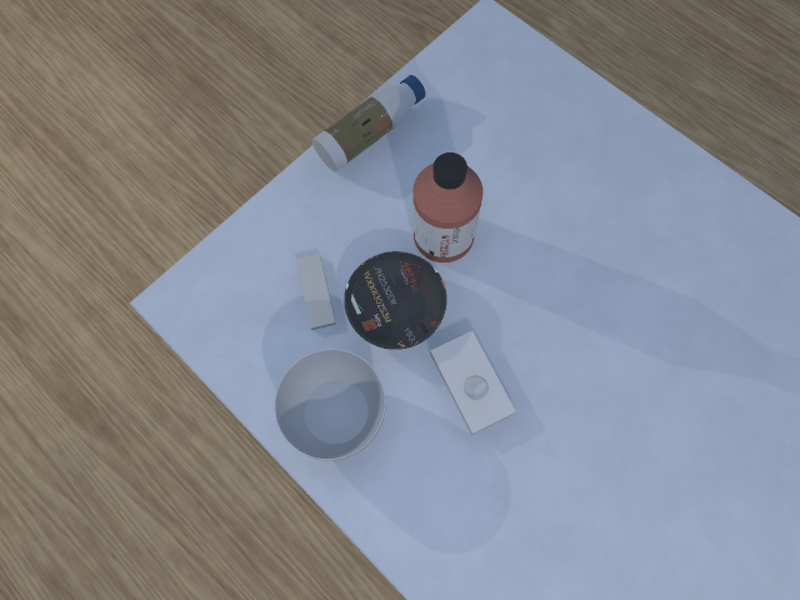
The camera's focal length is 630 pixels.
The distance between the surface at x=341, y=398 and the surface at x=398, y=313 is 0.104 meters.
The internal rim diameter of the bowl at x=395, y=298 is 0.100 meters.
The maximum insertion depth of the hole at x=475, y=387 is 0.005 meters.
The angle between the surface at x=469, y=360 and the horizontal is 0 degrees.
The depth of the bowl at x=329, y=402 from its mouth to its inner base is 0.049 meters.
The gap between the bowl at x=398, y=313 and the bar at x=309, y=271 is 0.018 meters.
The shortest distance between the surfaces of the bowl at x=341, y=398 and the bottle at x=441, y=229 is 0.138 meters.
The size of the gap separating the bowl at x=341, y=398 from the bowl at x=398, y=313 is 0.025 meters.
